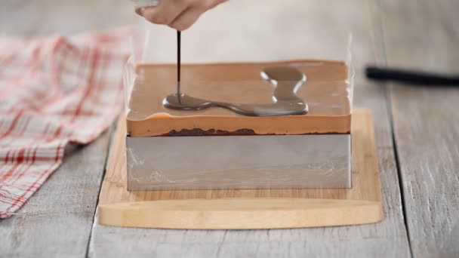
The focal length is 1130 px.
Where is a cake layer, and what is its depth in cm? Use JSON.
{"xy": [237, 90], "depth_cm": 104.9}
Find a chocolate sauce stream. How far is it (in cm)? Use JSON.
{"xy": [178, 65], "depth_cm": 104.4}
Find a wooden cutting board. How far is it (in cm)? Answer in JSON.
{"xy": [247, 200], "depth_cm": 99.1}
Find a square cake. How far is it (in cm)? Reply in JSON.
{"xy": [235, 132], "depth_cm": 99.2}
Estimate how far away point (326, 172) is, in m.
1.008
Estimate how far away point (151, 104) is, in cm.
102.0
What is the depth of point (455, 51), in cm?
135.2
